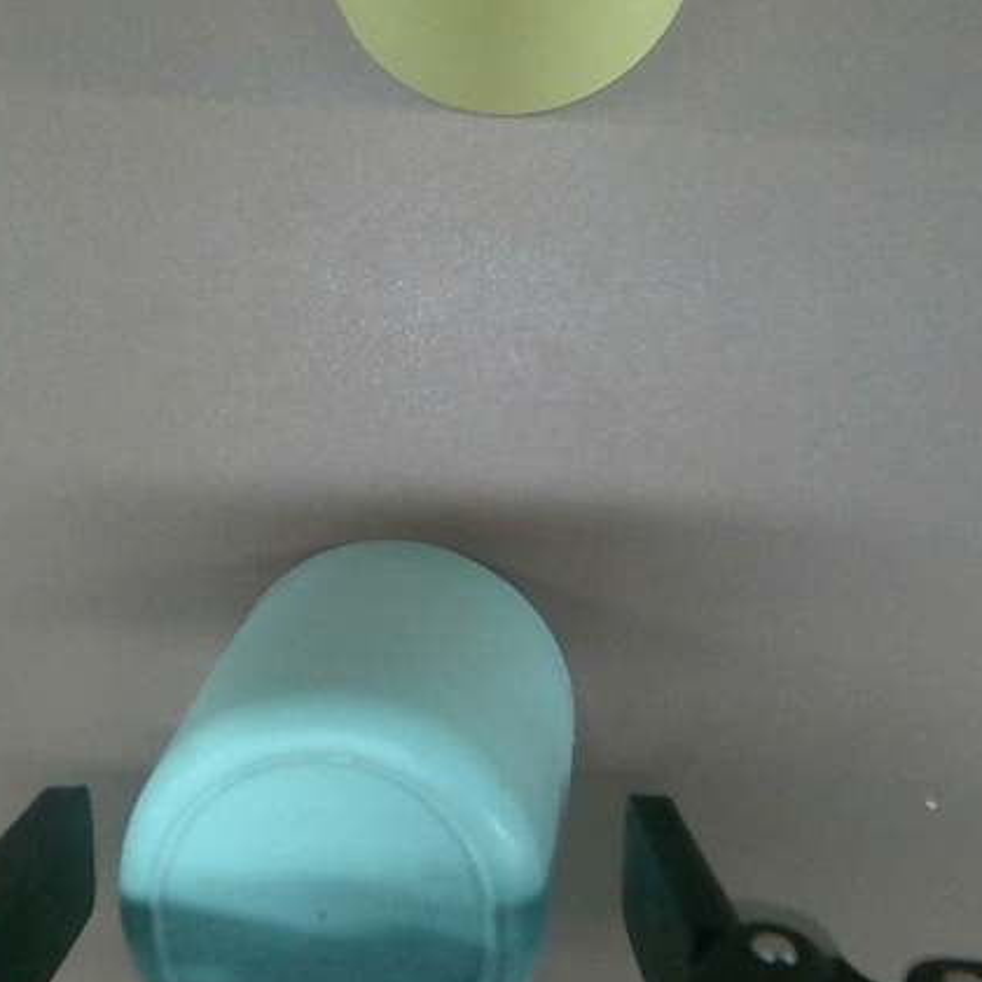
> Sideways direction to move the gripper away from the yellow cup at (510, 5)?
Left
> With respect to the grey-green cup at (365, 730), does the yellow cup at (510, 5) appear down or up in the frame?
Up
